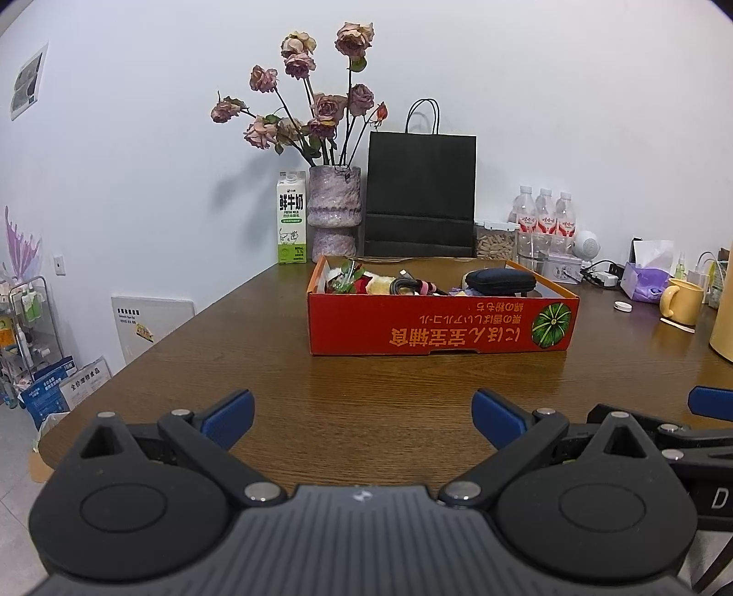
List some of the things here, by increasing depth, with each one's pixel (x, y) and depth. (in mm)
red cardboard box: [339, 324]; 362 mm
dried pink rose: [352, 40]; 489 mm
dried pink rose: [298, 66]; 551 mm
dried pink rose: [296, 42]; 562 mm
purple tissue pack: [640, 284]; 607 mm
dried pink rose: [262, 80]; 616 mm
dried pink rose: [329, 110]; 625 mm
dried pink rose: [361, 100]; 637 mm
dried pink rose: [260, 133]; 638 mm
dried pink rose: [226, 108]; 648 mm
dried pink rose: [327, 129]; 653 mm
dried pink rose: [288, 130]; 751 mm
black paper bag: [420, 190]; 755 mm
clear plastic food jar: [494, 240]; 767 mm
marble flower vase: [334, 203]; 774 mm
clear plastic bottle: [565, 213]; 789 mm
clear plastic bottle: [546, 218]; 794 mm
green white milk carton: [291, 190]; 801 mm
clear plastic bottle: [523, 211]; 804 mm

